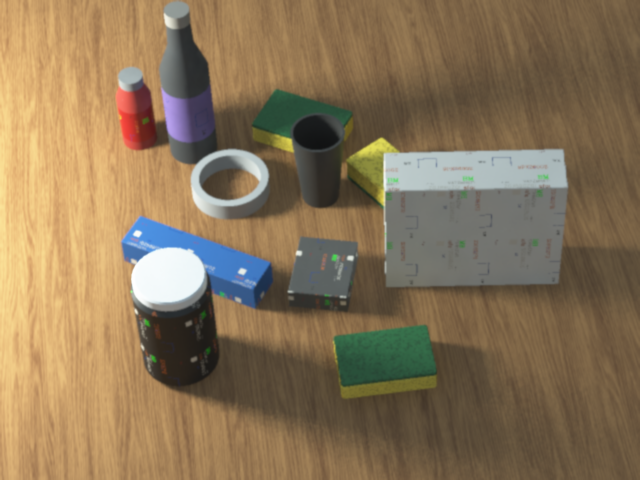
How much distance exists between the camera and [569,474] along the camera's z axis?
191.4cm

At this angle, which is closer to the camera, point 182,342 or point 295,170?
point 182,342

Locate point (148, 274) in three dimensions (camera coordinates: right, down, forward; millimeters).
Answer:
(-185, 37, 1926)

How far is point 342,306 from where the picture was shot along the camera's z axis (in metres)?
2.065

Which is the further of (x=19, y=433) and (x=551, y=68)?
(x=551, y=68)

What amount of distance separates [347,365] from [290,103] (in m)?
0.423

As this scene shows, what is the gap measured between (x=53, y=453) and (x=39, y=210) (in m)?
0.365

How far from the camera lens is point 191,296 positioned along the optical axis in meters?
1.905

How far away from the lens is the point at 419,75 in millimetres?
2330

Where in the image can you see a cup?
[318, 157]

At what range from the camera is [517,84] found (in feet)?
7.585

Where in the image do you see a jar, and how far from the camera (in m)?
(175, 317), 1.911 m

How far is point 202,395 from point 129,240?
0.225m

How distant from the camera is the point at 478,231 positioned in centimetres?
201.9

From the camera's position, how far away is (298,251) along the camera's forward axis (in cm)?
210.0

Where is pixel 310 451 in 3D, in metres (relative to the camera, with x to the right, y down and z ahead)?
(-0.010, 0.231, 1.946)

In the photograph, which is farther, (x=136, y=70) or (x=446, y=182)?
(x=136, y=70)

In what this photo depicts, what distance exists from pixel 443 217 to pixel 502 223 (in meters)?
0.068

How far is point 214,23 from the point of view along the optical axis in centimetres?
241.1
